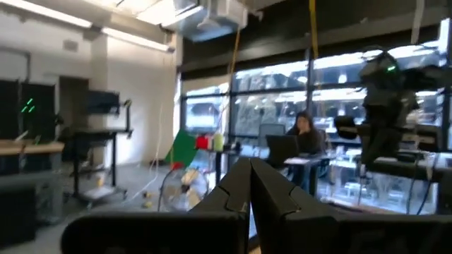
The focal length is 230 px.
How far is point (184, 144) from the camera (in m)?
3.693
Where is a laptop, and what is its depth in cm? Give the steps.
Position in the image: (283, 144)
Opposite edges: (269, 150), (298, 147)
Size in the image = sqrt((298 - 269)^2 + (150 - 147)^2) = 29 px
True size: about 31.6 cm
Distance = focal length * true size / size in the image = 230 * 31.6 / 29 = 250.6 cm
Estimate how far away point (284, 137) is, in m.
2.369
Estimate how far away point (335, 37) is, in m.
3.018
